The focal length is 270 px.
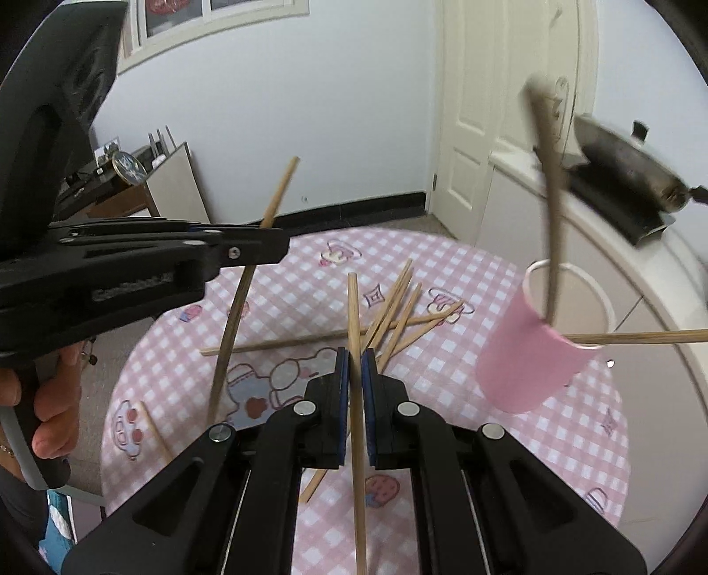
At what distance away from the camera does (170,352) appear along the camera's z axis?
0.250m

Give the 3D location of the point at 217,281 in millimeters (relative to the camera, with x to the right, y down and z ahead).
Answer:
(-176, -9, 326)

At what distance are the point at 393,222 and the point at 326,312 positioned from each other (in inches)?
57.95

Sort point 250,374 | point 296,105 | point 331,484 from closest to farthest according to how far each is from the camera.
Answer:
point 331,484 < point 250,374 < point 296,105

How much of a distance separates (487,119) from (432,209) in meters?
0.805

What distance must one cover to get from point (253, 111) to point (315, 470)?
4.875 feet

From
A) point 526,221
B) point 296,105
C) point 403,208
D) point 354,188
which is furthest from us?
point 403,208

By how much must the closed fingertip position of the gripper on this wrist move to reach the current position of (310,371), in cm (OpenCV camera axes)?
(-3.9, 3.8, 10.9)

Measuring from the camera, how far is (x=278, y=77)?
102.5 centimetres

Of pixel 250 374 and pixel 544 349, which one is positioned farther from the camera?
pixel 250 374

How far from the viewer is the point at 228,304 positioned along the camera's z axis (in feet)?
0.972

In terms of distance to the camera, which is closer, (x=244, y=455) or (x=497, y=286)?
(x=244, y=455)

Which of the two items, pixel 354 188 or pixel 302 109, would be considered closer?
pixel 302 109

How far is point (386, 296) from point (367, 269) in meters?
0.049

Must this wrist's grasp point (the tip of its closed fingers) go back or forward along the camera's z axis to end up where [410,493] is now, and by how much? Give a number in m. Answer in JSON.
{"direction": "forward", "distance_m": 0.028}

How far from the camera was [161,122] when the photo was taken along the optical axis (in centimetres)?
96.8

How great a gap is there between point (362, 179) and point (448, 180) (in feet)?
1.697

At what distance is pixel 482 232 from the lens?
564 mm

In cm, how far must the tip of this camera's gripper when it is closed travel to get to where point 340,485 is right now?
11.7

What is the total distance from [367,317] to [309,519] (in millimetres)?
199

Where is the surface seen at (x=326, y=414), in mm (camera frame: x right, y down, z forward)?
(-8, 39, 79)

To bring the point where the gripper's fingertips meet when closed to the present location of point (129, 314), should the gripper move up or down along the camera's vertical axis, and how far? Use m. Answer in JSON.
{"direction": "up", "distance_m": 0.030}

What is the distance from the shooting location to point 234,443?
0.063 meters

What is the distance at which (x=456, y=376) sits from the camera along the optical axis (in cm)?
22.5

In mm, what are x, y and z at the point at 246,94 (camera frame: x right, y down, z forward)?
(-533, -973, 1045)

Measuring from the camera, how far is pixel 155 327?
27.6cm

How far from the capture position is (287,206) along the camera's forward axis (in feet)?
5.135
